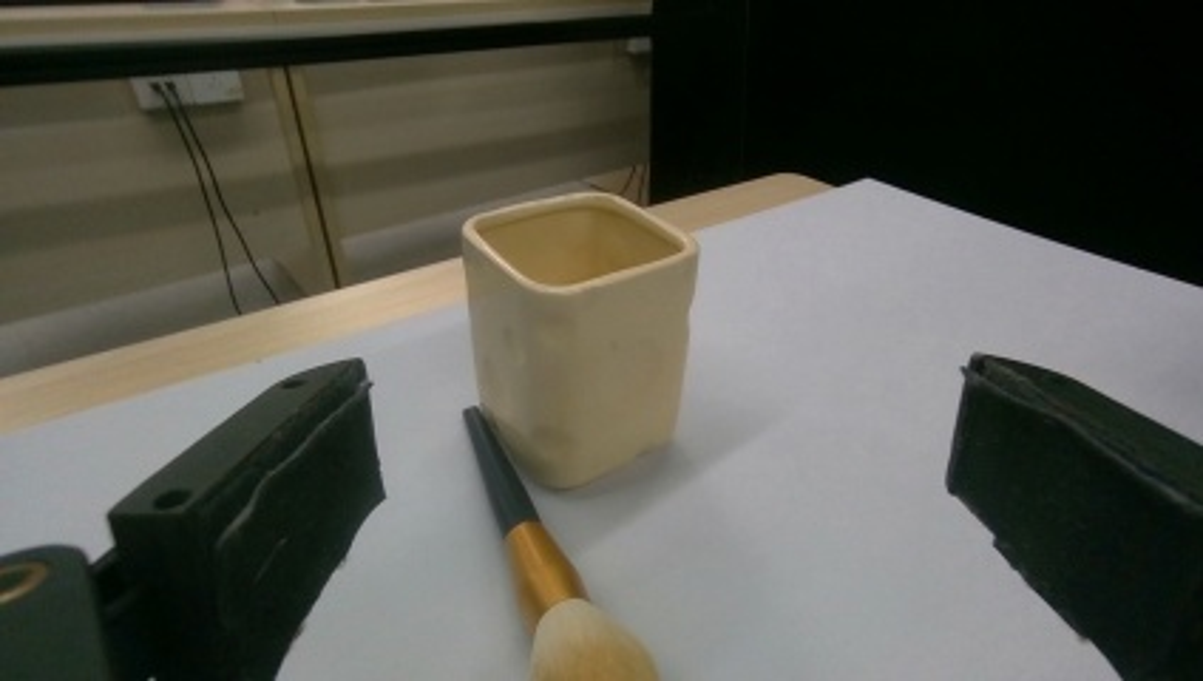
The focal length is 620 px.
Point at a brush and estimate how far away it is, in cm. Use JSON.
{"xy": [583, 648], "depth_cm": 18.3}
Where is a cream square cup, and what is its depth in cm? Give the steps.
Location: (577, 262)
Edges: (573, 194), (603, 476)
Size in the image = √((603 - 573)² + (476 - 194)²) = 284 px
Physical size ≈ 13.3 cm
Distance = focal length · physical size / size in the image = 620 · 13.3 / 284 = 29.0 cm
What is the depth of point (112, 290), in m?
1.174
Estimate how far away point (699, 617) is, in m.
0.234
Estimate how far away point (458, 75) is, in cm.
142.9
